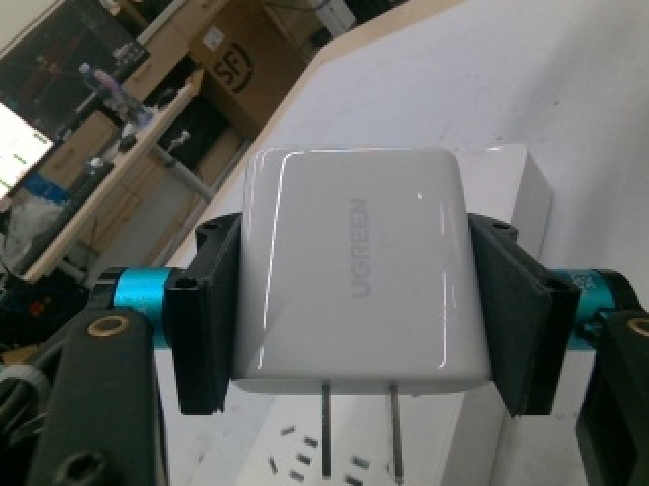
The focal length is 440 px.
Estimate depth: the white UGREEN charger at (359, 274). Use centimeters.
about 7.8 cm
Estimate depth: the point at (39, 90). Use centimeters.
about 148.7 cm
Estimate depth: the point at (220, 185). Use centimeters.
about 256.1 cm
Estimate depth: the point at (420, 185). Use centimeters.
about 8.6 cm
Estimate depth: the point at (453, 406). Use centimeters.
about 14.3 cm
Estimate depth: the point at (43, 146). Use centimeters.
about 146.2 cm
